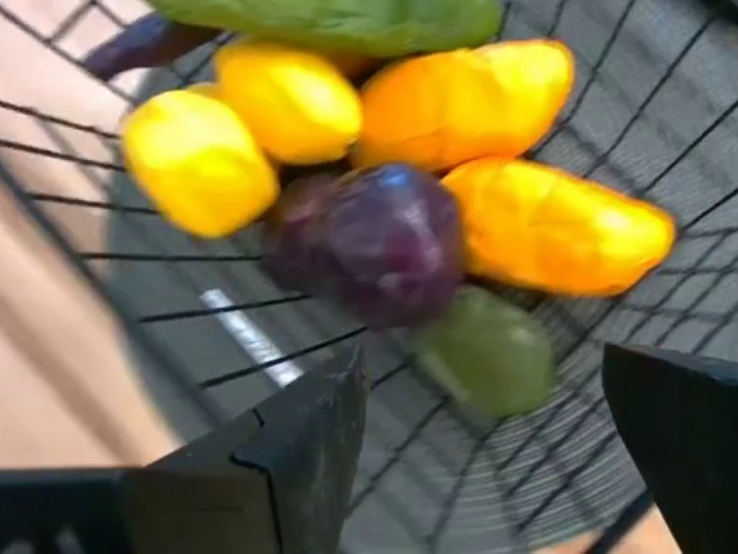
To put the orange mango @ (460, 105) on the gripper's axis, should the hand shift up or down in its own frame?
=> It's up.
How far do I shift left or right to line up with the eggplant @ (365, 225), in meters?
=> Just about 0.039 m left.
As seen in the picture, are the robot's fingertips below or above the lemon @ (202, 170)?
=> The robot's fingertips appear below the lemon @ (202, 170) in the picture.
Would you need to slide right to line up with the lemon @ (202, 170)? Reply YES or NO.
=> NO
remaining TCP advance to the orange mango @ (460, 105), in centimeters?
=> 14.1 cm in the pointing direction.
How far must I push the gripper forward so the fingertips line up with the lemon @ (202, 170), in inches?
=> About 3.9 in along the axis.
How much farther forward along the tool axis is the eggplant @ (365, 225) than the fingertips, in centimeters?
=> 8.2 cm from the fingertips.
